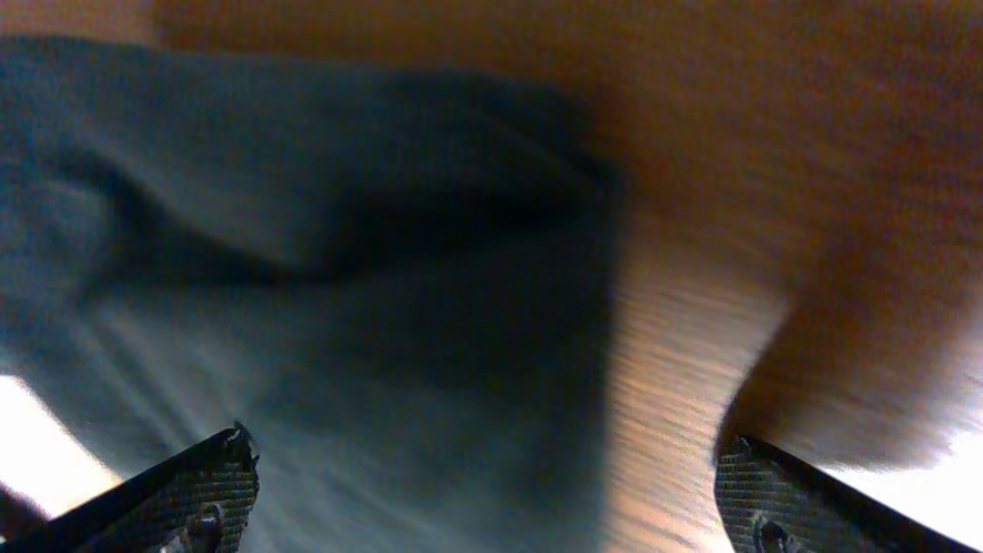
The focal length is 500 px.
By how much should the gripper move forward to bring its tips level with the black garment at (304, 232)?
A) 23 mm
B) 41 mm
B)
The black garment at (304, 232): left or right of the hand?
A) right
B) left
B)
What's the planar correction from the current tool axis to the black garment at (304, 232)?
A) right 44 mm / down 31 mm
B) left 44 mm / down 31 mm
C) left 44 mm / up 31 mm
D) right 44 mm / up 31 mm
C)
